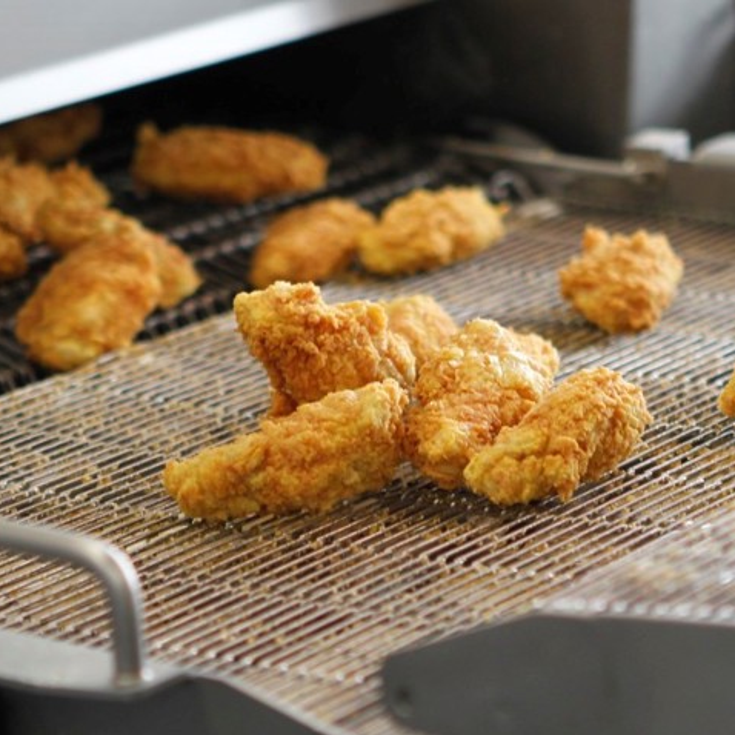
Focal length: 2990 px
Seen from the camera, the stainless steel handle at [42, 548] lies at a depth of 102 centimetres.
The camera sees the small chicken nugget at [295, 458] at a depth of 120 centimetres.
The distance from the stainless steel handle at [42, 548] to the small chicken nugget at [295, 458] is 19 centimetres.
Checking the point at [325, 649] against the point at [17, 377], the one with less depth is the point at [325, 649].
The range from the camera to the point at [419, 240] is 150 centimetres.
